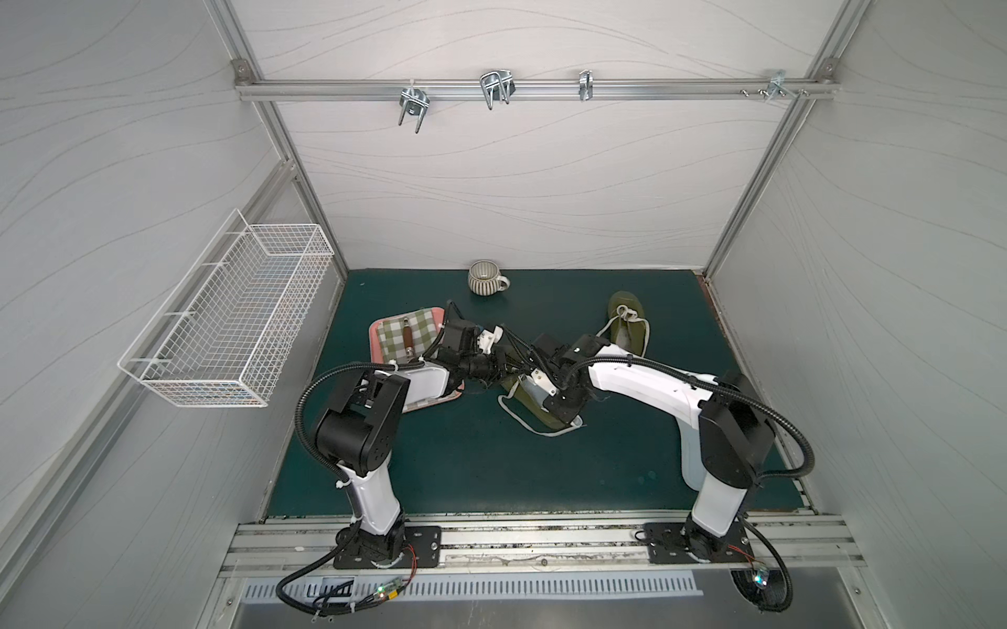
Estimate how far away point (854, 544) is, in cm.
76.5
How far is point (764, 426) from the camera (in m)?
0.50
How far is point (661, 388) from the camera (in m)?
0.53
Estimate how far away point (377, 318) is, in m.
1.09
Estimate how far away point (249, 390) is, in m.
0.56
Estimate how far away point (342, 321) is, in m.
1.11
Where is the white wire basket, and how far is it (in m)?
(265, 280), 0.775 m
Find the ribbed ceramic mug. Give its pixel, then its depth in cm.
(484, 278), 113.4 cm
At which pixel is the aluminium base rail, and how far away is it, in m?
(472, 544), 0.765 m
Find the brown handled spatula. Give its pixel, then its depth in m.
(407, 333), 1.062 m
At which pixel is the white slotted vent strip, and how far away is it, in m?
(689, 586), 0.717 m
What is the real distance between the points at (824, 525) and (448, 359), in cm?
85.0
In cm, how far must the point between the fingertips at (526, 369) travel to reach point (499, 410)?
12.5
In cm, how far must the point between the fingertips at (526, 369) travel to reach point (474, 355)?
14.1
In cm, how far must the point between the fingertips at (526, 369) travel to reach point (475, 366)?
14.1
